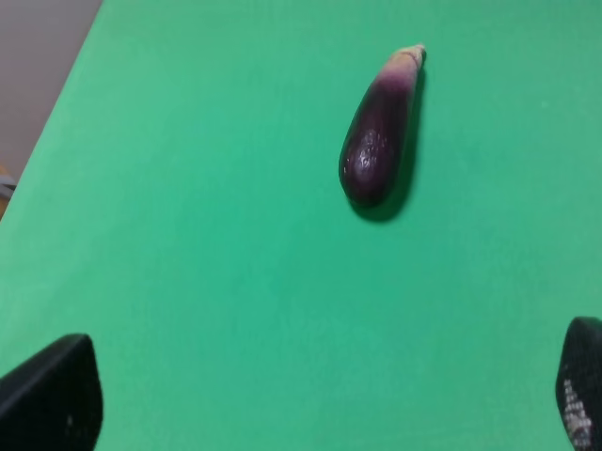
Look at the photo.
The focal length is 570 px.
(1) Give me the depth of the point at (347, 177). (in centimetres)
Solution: The camera is separated from the point at (347, 177) by 39.5 centimetres.
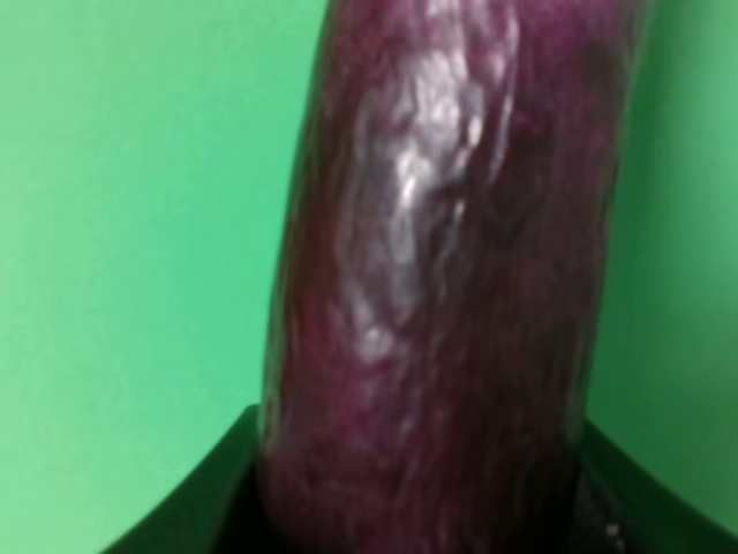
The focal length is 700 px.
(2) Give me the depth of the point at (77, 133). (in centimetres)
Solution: The camera is separated from the point at (77, 133) by 22.8 centimetres.
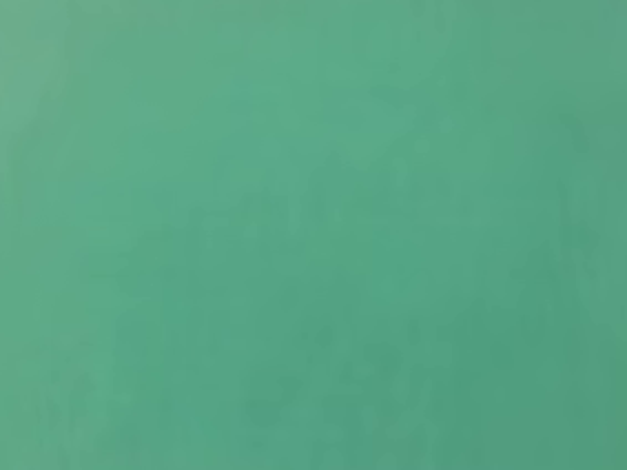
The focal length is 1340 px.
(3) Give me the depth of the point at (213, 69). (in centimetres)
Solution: The camera is separated from the point at (213, 69) by 45.5 centimetres.
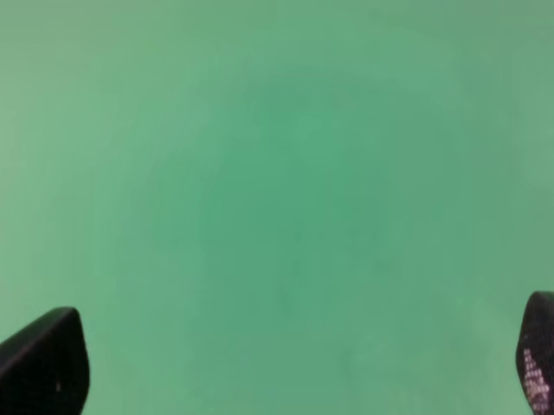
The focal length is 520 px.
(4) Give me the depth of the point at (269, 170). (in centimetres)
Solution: The camera is separated from the point at (269, 170) by 39.5 centimetres.
